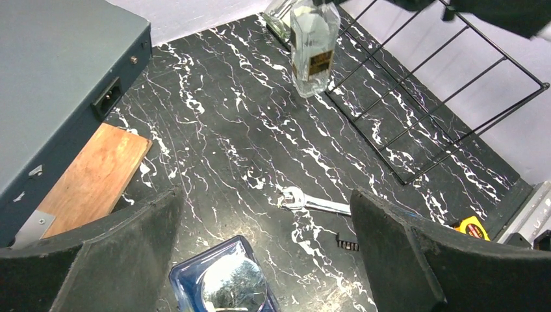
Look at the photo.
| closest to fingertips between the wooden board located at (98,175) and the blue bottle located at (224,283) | The blue bottle |
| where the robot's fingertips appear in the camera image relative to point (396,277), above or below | Above |
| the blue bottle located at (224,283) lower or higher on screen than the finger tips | Lower |
